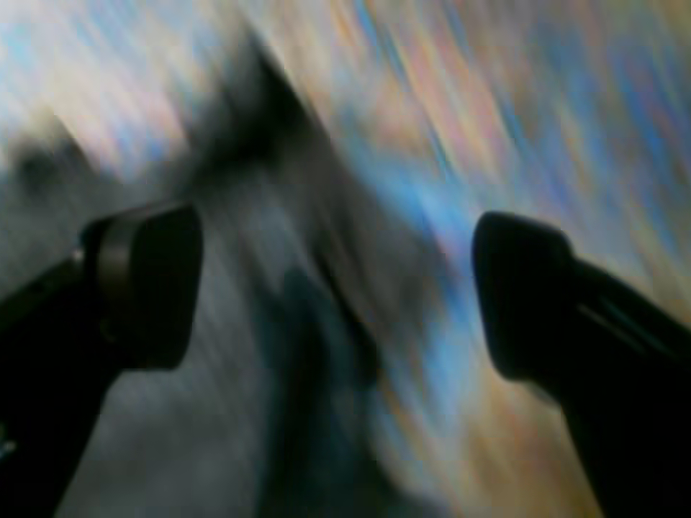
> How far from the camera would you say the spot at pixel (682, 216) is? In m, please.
Somewhere near 0.148 m.
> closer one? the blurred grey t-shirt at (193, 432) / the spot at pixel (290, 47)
Should be the blurred grey t-shirt at (193, 432).
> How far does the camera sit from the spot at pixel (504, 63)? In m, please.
About 0.192 m from the camera.
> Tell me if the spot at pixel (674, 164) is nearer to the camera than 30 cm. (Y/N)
Y
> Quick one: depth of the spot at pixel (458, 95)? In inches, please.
I'd say 7.5 in.
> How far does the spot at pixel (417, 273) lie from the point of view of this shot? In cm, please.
Depth: 16.4 cm.
